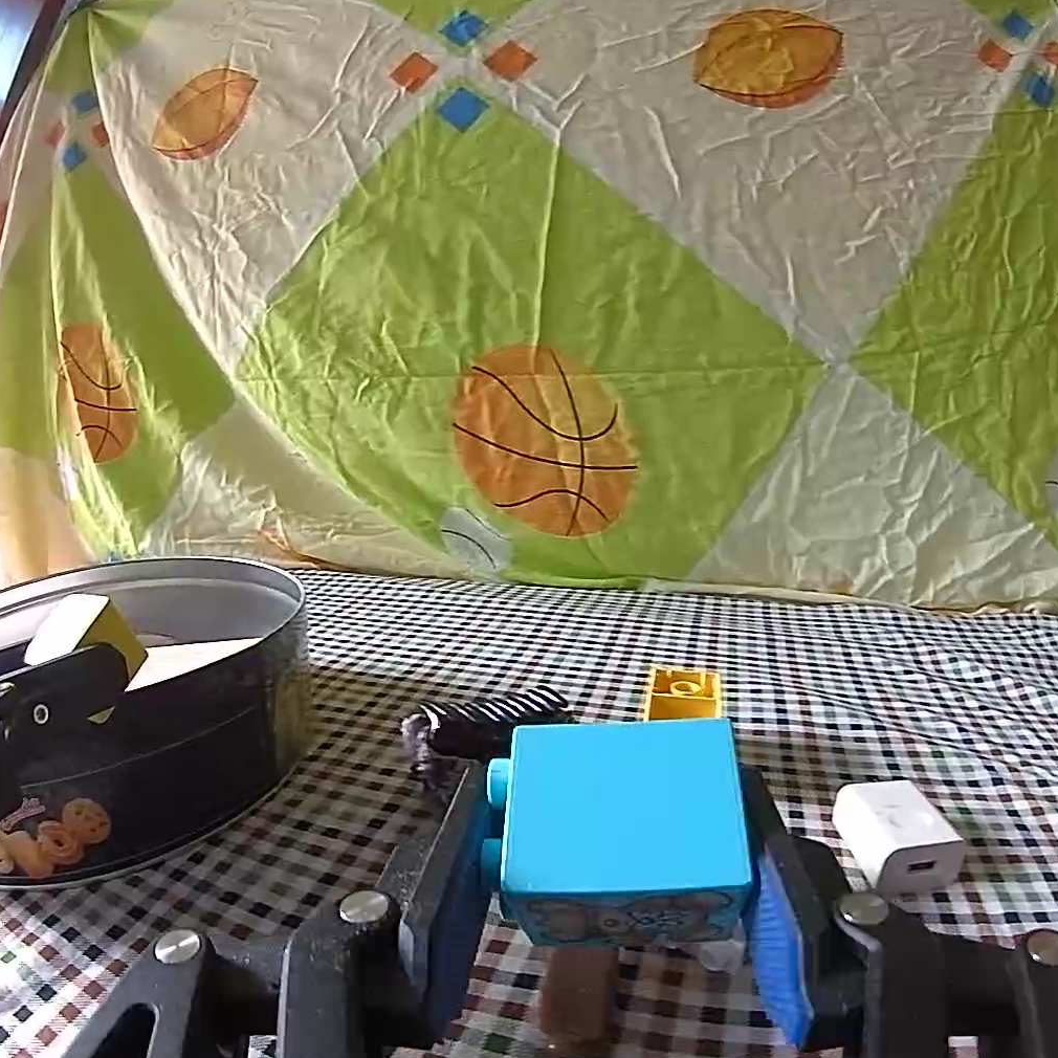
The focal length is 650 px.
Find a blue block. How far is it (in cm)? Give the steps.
Position in the image: (623, 809)
Endpoints: (502, 840), (747, 829)
Size in pixels = √((747 − 502)² + (840 − 829)²) = 245 px
Actual size ≈ 3.8 cm
Depth = focal length × actual size ÷ size in pixels = 650 × 3.8 ÷ 245 = 10.1 cm
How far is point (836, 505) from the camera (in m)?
0.52
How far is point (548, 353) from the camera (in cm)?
48.9
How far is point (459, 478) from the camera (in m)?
0.53
